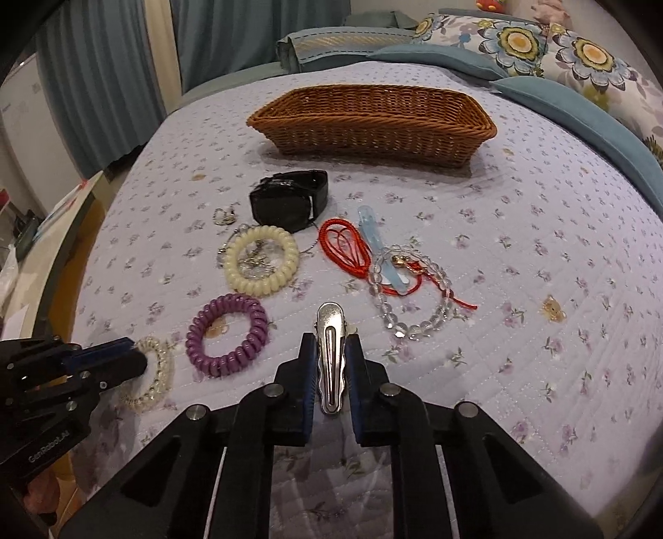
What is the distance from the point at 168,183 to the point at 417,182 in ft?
1.046

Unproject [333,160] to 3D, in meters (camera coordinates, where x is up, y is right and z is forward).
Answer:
(0.134, 0.003, 0.276)

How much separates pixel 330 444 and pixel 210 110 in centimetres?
80.0

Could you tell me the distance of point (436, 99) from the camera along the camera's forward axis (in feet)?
0.979

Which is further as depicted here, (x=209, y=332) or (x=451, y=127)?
(x=451, y=127)

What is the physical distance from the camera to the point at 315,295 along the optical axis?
0.157 metres

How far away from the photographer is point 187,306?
159 mm

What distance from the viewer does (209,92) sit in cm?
100.3

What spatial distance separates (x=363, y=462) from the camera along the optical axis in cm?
9.1

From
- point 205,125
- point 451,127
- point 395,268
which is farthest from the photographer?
point 205,125

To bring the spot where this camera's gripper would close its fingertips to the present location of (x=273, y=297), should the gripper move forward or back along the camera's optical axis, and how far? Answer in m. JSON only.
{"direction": "forward", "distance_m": 0.030}

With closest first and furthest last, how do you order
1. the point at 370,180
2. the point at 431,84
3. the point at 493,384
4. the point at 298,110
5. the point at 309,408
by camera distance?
the point at 309,408 < the point at 493,384 < the point at 370,180 < the point at 298,110 < the point at 431,84

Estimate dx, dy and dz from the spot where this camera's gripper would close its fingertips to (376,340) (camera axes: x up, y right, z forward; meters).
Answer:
(0.001, 0.023, 0.004)

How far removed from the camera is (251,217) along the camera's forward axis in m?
0.219

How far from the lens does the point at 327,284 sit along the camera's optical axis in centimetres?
16.3

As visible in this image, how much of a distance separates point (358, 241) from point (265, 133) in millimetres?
194

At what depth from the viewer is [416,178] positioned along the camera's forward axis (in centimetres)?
24.0

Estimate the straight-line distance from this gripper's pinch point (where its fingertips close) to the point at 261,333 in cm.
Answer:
4.1

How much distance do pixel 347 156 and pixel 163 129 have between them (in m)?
0.672

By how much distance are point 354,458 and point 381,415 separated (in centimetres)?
4.5

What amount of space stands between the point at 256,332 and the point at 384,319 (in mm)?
73

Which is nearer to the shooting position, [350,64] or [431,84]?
[431,84]

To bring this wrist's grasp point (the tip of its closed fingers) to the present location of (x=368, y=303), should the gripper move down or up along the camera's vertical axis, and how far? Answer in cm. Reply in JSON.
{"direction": "up", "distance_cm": 2.0}

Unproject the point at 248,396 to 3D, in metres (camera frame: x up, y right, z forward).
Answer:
(-0.040, -0.027, 0.074)

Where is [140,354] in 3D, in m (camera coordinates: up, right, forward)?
(-0.052, -0.125, 0.127)

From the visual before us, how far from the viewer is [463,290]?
0.149 metres

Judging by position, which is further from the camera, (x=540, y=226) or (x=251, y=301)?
(x=540, y=226)
